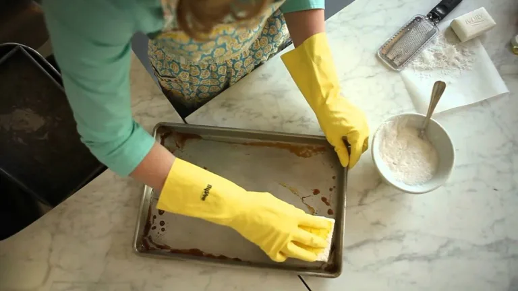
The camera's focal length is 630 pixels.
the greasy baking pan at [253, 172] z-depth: 46.4 in
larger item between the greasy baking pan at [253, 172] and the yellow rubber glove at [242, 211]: the greasy baking pan
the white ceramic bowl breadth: 5.9 in
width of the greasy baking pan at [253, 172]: 10.2 in
